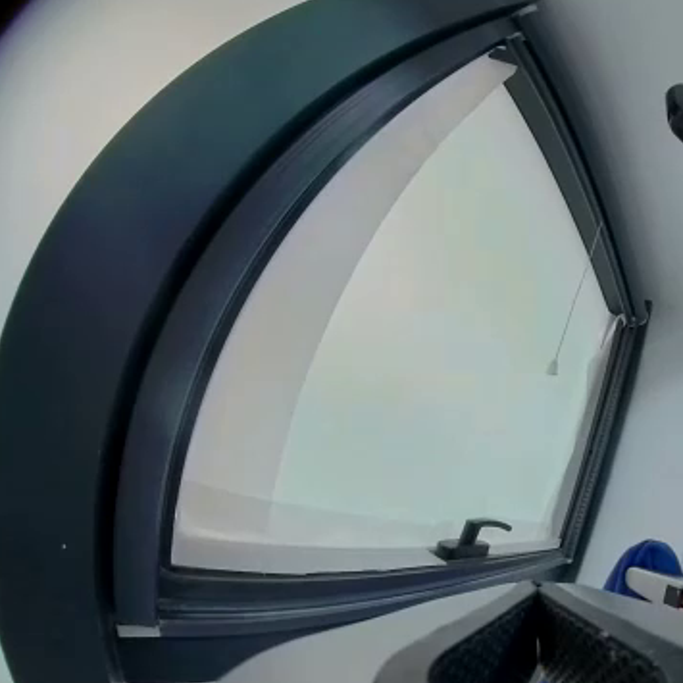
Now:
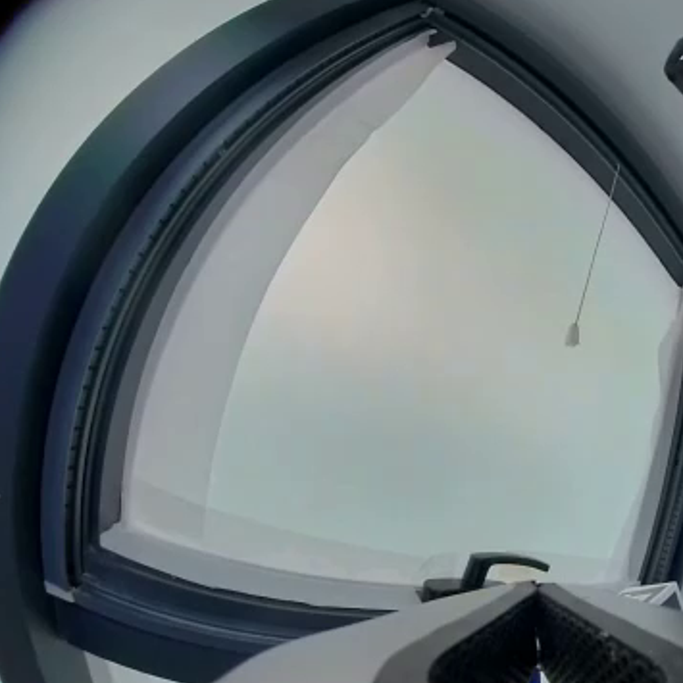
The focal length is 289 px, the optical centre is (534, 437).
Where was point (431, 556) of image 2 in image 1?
[437, 523]
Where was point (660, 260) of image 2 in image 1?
[603, 292]
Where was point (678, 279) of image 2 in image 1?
[611, 309]
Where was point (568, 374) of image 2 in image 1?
[532, 384]
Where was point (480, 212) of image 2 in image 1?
[498, 247]
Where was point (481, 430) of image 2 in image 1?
[477, 426]
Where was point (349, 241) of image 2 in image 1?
[407, 259]
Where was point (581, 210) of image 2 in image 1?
[561, 248]
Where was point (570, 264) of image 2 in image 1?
[546, 296]
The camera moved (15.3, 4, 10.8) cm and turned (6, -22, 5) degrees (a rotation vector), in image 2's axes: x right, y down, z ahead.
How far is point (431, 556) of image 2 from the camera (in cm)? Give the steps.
Match in image 1: (437, 523)
Lens distortion: too large to triangulate
Depth by eye ≈ 32.1 cm
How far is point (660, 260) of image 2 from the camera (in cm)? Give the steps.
Match in image 1: (603, 292)
Lens distortion: too large to triangulate
Depth by eye ≈ 57.5 cm
